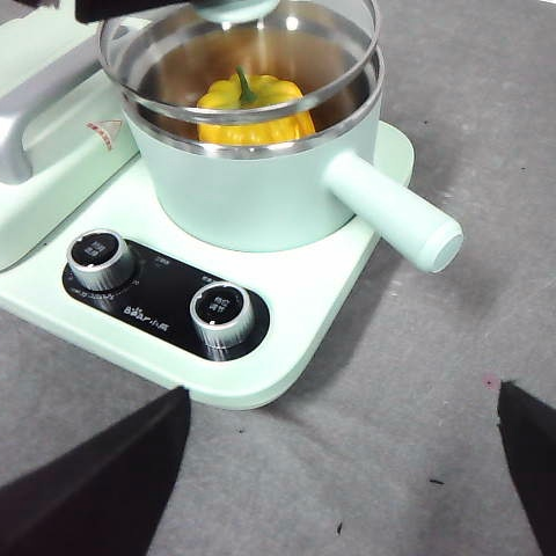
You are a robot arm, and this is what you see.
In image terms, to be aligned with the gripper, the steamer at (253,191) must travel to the right.
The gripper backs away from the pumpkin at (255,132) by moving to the right.
